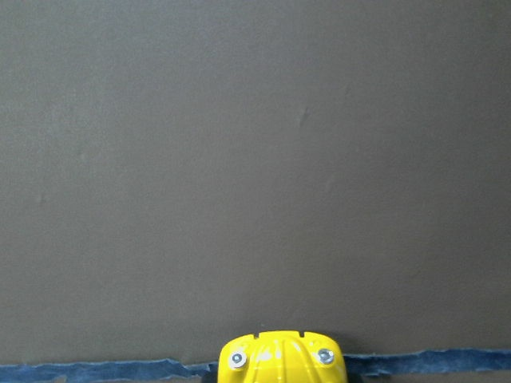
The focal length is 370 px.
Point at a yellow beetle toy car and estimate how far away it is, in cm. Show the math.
Pixel: (270, 357)
Opposite edges: (219, 356), (342, 356)
Apparent size = 342 − 219 = 123 px
Physical size ≈ 4.5 cm
Distance from the camera = focal length × physical size ÷ apparent size = 370 × 4.5 ÷ 123 = 13.5 cm
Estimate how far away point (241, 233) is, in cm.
16.2
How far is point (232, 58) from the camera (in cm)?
16.5
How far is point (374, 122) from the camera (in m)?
0.158
